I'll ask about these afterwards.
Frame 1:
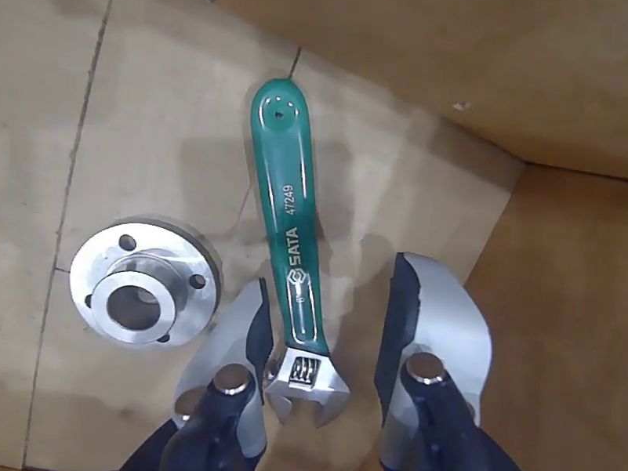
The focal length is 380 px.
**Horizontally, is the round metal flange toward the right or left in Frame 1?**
Left

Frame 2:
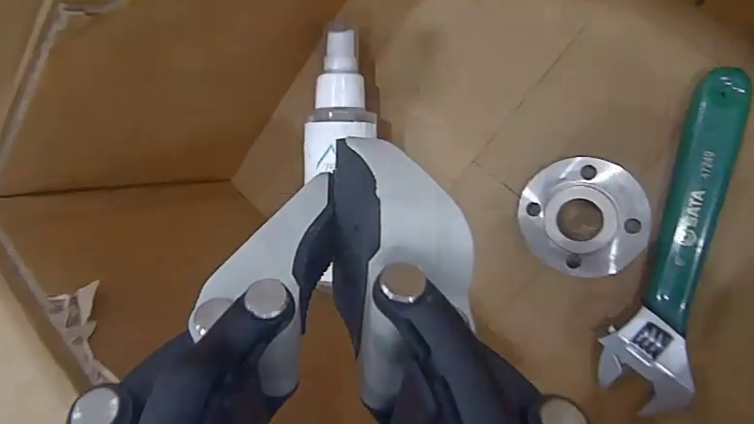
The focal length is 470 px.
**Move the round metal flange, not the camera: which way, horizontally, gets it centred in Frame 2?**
Left

